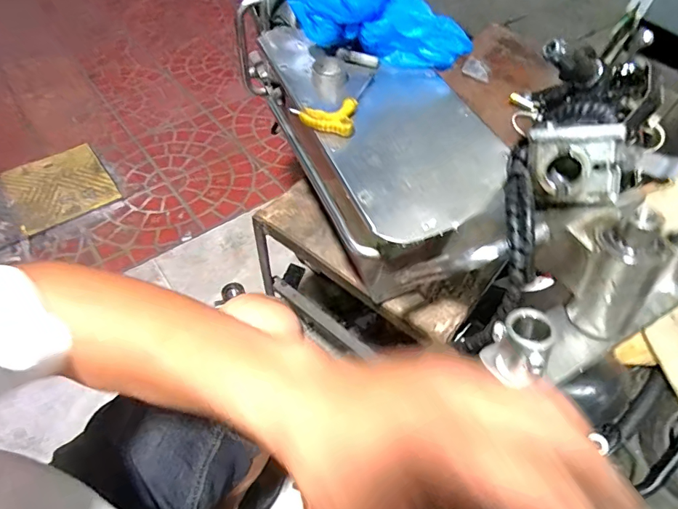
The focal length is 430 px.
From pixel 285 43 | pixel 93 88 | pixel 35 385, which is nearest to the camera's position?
pixel 285 43

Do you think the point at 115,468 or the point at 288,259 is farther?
the point at 288,259

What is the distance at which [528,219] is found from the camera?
1.075ft

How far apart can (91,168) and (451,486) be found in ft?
4.317

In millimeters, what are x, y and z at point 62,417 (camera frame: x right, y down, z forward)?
(-555, 326, 860)

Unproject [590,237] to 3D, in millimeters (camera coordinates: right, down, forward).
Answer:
(183, -13, 314)

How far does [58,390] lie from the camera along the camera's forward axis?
847 millimetres

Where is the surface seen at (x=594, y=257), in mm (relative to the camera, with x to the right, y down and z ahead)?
(184, 2, 312)

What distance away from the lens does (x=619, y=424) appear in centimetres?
84.4

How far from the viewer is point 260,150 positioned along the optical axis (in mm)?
1318

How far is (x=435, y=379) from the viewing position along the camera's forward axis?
194mm

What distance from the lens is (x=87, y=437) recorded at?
53.1 centimetres

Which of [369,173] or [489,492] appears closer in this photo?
[489,492]

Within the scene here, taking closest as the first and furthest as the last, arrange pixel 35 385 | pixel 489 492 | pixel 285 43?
pixel 489 492 → pixel 285 43 → pixel 35 385

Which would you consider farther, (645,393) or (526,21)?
(526,21)

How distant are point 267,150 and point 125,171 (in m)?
0.415

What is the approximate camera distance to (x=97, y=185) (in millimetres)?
1181

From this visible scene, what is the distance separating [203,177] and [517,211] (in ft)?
3.506

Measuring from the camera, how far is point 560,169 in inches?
13.78

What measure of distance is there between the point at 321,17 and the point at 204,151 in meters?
0.841

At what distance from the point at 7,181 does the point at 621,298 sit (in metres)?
1.467

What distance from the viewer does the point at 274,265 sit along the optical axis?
1036 mm

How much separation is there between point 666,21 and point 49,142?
1.887m
